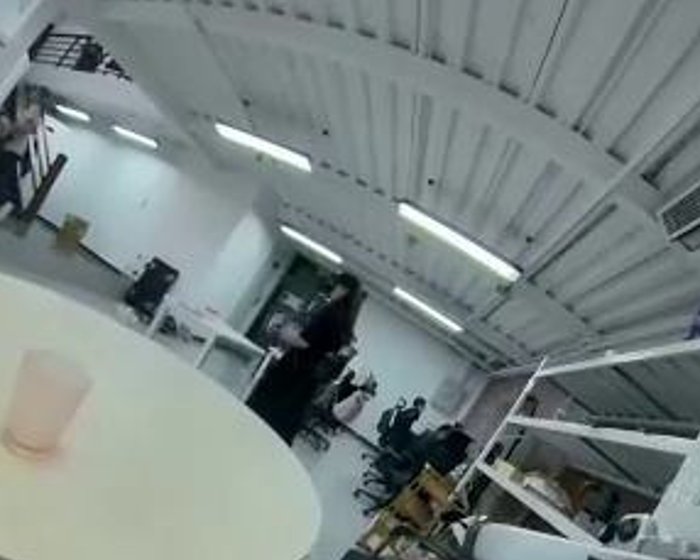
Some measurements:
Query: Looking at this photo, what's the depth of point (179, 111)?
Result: Approx. 4.92 m.
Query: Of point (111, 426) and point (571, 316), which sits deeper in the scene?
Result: Point (571, 316).
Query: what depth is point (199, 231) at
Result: Approx. 5.59 m.
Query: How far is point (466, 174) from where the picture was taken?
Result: Approx. 3.34 m.
